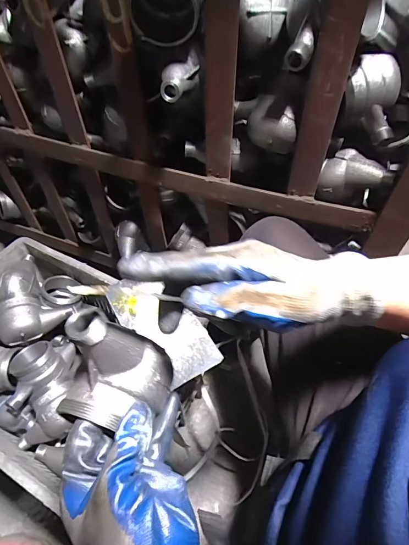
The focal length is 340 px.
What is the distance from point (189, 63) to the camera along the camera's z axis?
421mm

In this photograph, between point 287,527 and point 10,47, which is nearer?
point 287,527

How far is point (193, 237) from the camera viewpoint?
67.9cm

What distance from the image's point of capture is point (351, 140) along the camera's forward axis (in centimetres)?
45.2

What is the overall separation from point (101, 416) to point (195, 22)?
41.3 cm

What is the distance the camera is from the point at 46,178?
28.41 inches

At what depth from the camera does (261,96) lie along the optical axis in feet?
1.433

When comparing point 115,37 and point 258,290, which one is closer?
point 258,290

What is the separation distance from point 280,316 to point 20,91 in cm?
60.5

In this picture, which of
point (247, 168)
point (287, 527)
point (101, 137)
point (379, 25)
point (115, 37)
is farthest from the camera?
point (101, 137)

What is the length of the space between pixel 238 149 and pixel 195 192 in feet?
0.340

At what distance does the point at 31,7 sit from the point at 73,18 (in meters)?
0.072

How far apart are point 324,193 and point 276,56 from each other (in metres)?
0.187

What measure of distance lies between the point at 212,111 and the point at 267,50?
0.315ft

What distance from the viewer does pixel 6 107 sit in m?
0.607

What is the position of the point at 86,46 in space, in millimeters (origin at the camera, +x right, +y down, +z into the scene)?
(-172, -329, 495)

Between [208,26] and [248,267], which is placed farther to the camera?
[208,26]

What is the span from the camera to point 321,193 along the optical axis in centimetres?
49.0

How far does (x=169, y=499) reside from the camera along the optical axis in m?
0.236

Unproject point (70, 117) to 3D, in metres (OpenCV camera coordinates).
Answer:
(-0.223, -0.258, 0.567)

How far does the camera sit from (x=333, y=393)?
1.273 ft

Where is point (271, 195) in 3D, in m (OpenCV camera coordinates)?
(0.102, -0.117, 0.516)

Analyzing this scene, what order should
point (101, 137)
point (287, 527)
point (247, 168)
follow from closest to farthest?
1. point (287, 527)
2. point (247, 168)
3. point (101, 137)
